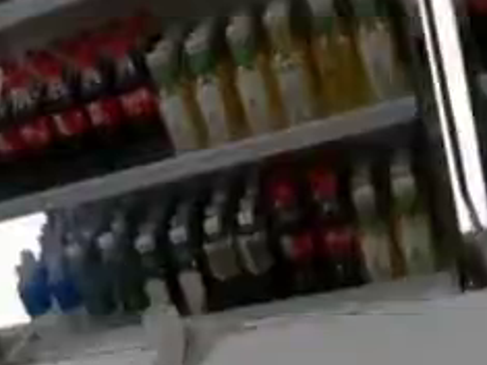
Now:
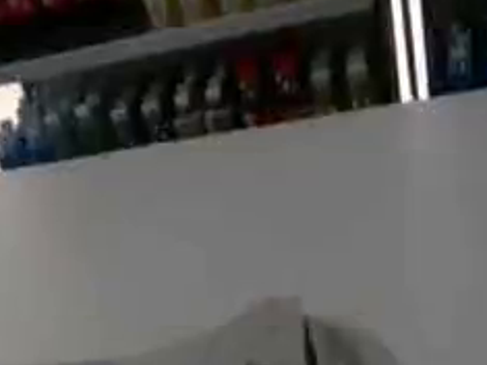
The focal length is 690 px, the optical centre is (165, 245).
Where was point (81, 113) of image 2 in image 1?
[106, 242]
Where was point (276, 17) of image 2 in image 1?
[310, 134]
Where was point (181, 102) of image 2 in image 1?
[211, 226]
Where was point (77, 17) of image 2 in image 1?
[96, 145]
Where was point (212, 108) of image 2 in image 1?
[245, 234]
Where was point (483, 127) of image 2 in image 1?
out of view
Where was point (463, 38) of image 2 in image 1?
out of view
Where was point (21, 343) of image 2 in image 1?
out of view
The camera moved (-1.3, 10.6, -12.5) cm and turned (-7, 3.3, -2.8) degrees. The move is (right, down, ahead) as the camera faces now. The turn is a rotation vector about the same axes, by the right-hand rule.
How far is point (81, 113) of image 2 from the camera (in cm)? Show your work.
Same point in image 1: (106, 242)
Lens distortion: small
Corrected for the turn = (106, 242) rotated by (7, -3.3, 2.8) degrees = (67, 153)
Parallax in y = 153 − 113 = 40 px
Pixels from centre = 153 − 245 = -92 px
Depth = (focal length × move down − pixels from centre × move ahead) ÷ parallax = (690 × 10.6 − (-92) × (-12.5)) ÷ 40 = (7314 − 1150) ÷ 40 = 6164 ÷ 40 = 154.1 cm
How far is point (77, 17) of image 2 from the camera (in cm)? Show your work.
Same point in image 1: (96, 145)
Lens distortion: small
Corrected for the turn = (96, 145) rotated by (7, -3.3, 2.8) degrees = (60, 51)
Parallax in y = 51 − 17 = 34 px
Pixels from centre = 51 − 245 = -194 px
Depth = (focal length × move down − pixels from centre × move ahead) ÷ parallax = (690 × 10.6 − (-194) × (-12.5)) ÷ 34 = (7314 − 2425) ÷ 34 = 4889 ÷ 34 = 143.8 cm
